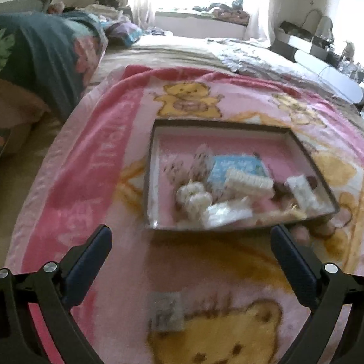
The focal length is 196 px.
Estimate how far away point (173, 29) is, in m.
2.134
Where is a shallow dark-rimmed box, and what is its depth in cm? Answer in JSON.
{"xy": [158, 124], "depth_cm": 36.5}
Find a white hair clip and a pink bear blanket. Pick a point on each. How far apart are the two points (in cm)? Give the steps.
White hair clip: pixel (249, 182), depth ≈ 26.8 cm
Pink bear blanket: pixel (114, 130), depth ≈ 38.3 cm
Difference across the image ≈ 26.4 cm
Depth difference = 38.3 - 26.8 = 11.5 cm
Distance = √(difference across the image² + depth difference²) = √(26.4² + 11.5²) = 28.8 cm
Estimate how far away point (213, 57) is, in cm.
89.8
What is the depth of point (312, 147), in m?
0.430
